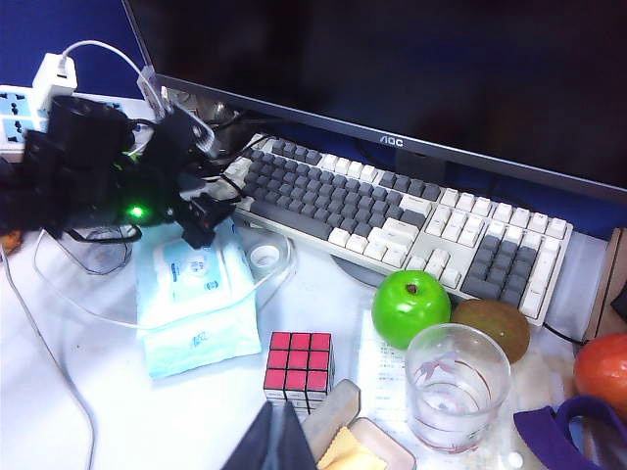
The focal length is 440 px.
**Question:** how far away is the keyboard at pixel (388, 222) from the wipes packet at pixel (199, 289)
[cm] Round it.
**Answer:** 23 cm

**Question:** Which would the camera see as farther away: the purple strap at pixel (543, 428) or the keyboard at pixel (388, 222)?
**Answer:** the keyboard

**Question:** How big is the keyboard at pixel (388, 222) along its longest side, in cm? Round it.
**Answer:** 43 cm

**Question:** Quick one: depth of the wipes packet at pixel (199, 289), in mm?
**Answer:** 488 mm

